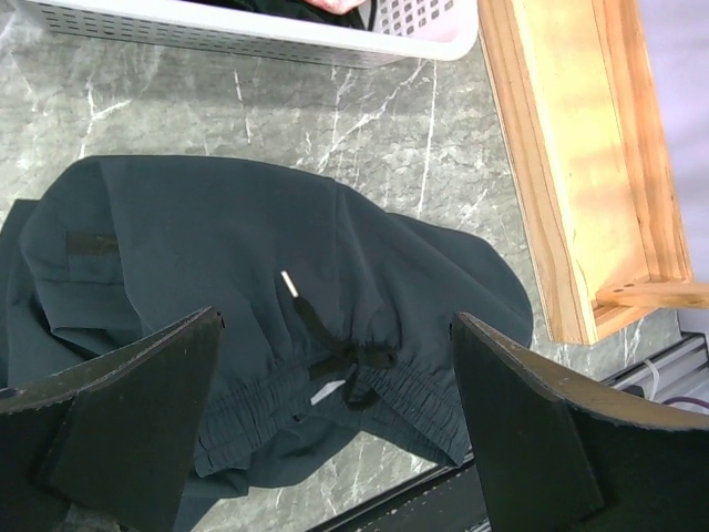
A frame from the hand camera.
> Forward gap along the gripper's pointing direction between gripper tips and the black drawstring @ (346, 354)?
7.8 centimetres
